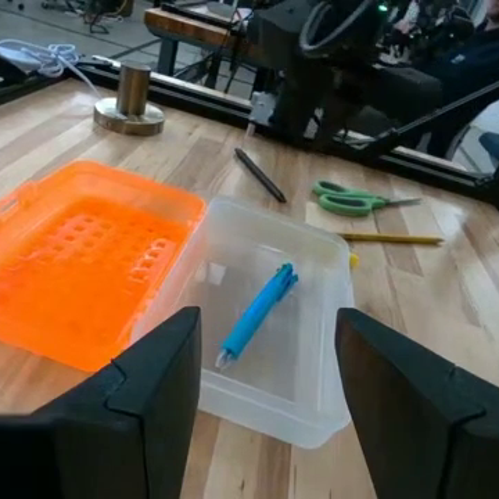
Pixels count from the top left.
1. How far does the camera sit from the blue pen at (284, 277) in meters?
0.38 meters
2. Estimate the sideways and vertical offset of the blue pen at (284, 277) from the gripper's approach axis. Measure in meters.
right 0.03 meters; down 0.09 meters
